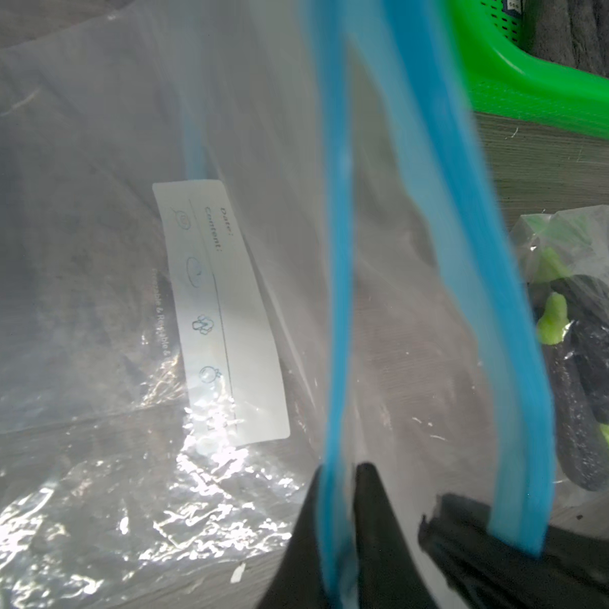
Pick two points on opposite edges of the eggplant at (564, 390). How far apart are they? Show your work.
Physical size ≈ 14.0 cm
Edges: (542, 316), (594, 490)
Apparent size = √((594 - 542)² + (490 - 316)²) = 182 px
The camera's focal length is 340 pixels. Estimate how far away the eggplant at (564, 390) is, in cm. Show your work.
Depth = focal length · physical size / apparent size = 340 · 14.0 / 182 = 26.2 cm
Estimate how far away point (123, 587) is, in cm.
18.3
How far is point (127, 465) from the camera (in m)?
0.183
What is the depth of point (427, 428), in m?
0.263
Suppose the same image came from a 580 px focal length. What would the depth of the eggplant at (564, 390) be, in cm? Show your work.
Depth = focal length · physical size / apparent size = 580 · 14.0 / 182 = 44.6 cm
